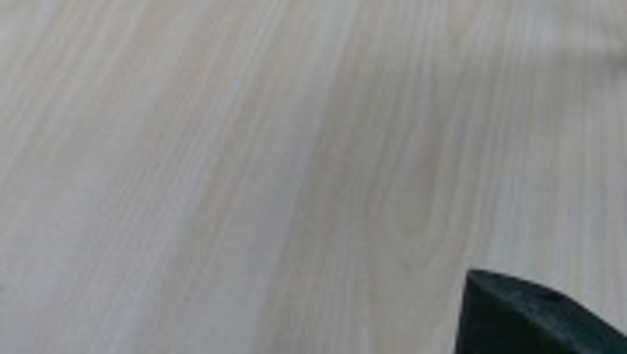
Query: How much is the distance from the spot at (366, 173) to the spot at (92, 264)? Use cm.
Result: 9.3 centimeters
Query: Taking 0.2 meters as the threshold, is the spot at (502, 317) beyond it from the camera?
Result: no
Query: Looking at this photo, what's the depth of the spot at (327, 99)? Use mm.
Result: 281 millimeters
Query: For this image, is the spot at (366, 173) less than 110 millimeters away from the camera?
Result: no
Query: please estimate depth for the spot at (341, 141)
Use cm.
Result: 26.4 centimeters
